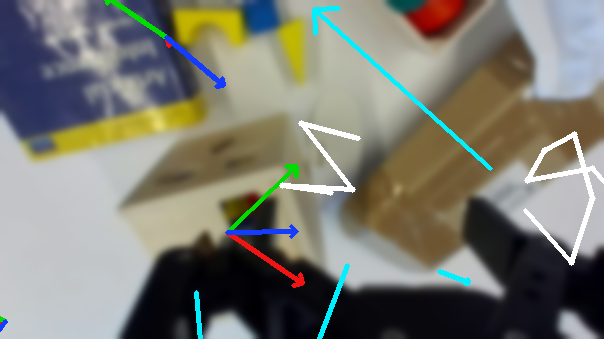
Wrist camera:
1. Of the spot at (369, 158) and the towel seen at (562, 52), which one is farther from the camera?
spot at (369, 158)
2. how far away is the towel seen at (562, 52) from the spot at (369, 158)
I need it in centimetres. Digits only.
20.2
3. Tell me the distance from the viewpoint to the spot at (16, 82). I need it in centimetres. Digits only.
32.2
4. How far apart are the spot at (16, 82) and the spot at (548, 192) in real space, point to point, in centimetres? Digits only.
59.3
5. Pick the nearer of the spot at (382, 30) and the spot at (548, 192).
spot at (382, 30)
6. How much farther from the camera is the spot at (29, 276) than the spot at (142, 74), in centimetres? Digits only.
14.9
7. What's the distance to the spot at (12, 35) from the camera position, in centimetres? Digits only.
30.5
